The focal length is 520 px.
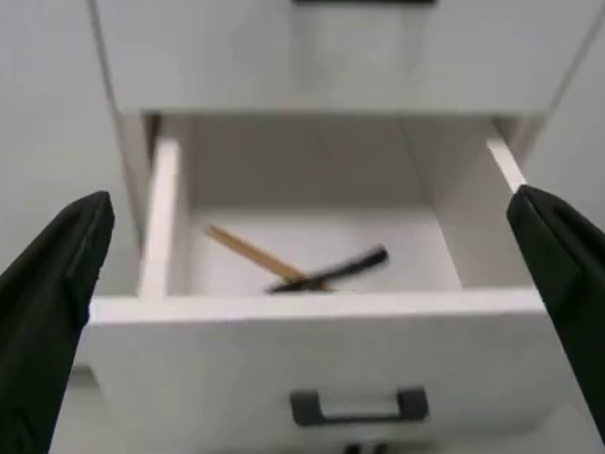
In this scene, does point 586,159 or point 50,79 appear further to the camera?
point 586,159

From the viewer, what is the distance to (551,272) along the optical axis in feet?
0.37

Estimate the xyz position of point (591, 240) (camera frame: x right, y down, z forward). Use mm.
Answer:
(57, 3, 107)

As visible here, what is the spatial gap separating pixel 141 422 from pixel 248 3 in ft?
1.02

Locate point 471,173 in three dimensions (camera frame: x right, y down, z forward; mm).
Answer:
(164, -51, 518)

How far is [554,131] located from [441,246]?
0.15 meters

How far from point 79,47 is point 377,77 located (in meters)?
0.22

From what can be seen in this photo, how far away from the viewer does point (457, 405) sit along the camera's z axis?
1.384 feet

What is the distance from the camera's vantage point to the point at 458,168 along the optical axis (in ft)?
1.78

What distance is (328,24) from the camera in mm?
380

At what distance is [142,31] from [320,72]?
132 millimetres

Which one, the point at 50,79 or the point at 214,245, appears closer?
the point at 50,79

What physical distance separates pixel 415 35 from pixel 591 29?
0.14m

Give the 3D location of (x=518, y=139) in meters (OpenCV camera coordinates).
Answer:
(0.197, -0.079, 0.492)

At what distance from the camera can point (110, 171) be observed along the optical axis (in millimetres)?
447

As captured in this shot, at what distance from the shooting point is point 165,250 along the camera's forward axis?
0.37 m

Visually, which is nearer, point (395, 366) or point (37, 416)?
point (37, 416)

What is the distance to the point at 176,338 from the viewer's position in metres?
0.31

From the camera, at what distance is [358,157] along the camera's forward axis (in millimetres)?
645

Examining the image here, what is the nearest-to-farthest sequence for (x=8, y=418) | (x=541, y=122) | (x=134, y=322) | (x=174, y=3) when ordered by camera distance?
1. (x=8, y=418)
2. (x=134, y=322)
3. (x=174, y=3)
4. (x=541, y=122)

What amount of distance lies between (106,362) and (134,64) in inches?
8.26

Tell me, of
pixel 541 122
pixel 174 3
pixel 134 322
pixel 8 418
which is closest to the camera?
pixel 8 418

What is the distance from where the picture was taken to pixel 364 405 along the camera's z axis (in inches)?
15.85
